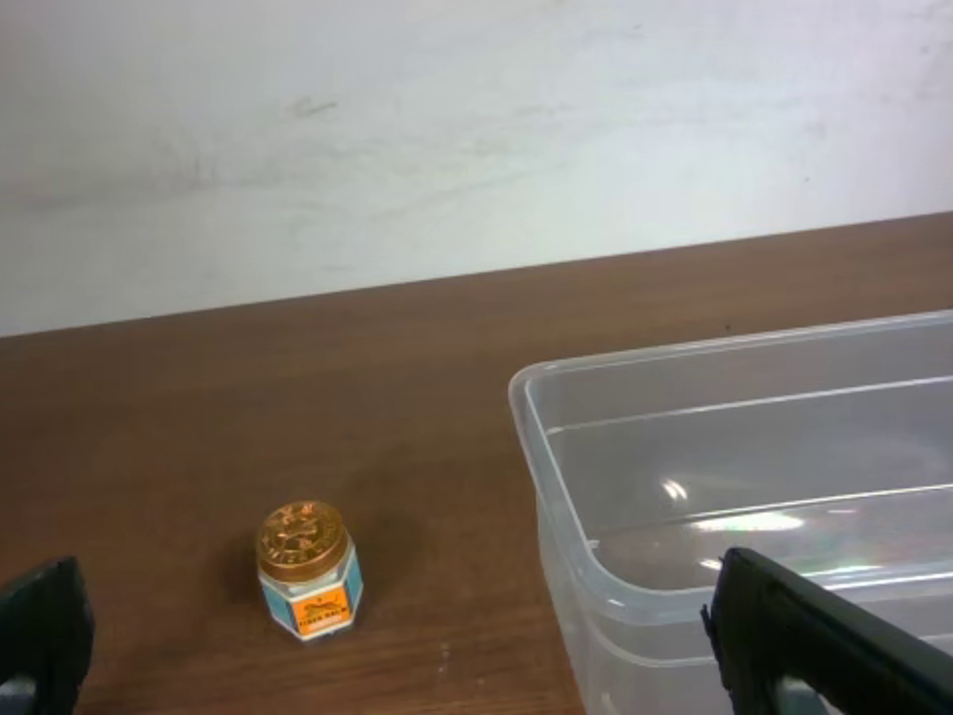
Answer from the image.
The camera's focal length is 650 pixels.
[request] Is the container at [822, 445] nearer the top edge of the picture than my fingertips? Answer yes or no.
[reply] Yes.
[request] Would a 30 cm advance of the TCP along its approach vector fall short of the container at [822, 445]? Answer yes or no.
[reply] no
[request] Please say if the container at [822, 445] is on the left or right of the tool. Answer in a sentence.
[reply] Aligning the TCP with the container at [822, 445] requires a shift to the right.
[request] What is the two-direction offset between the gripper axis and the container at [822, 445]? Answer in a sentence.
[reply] To center the container at [822, 445] on the tool axis, the gripper moves 21.6 cm to the right and 11.4 cm down.
